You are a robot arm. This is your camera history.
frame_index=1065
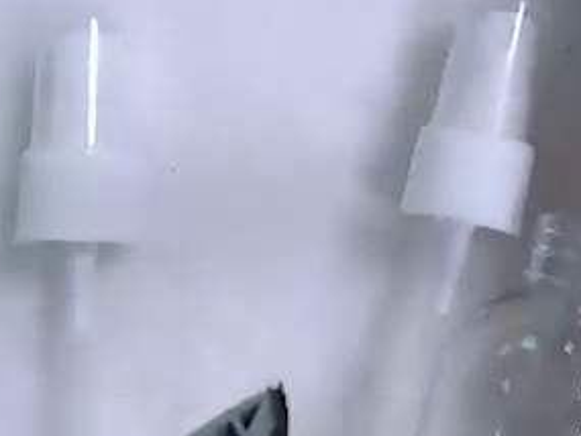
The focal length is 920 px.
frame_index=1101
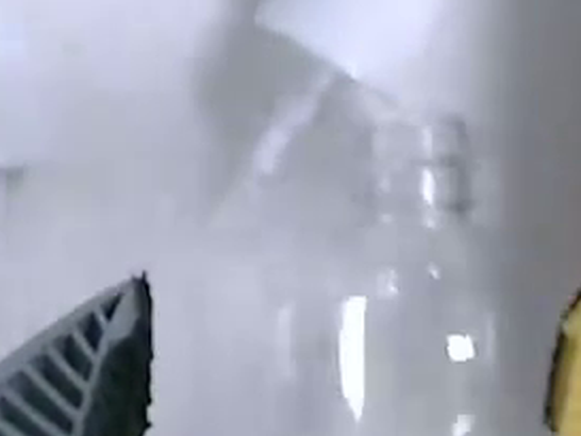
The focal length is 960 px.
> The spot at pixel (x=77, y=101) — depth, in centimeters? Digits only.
15.1
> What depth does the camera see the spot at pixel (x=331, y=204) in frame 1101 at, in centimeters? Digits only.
15.6
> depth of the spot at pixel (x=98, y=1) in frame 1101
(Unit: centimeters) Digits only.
14.9
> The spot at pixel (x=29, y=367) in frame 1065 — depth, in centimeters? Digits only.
19.6
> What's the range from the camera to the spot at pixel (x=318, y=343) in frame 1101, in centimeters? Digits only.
16.1
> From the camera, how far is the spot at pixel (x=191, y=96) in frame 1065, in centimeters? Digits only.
19.5
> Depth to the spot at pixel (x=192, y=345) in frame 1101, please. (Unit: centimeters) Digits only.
16.0
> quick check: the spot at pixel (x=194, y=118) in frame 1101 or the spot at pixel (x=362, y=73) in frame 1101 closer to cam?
spot at pixel (x=362, y=73) in frame 1101
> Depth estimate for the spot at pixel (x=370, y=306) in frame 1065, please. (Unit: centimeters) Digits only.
19.0
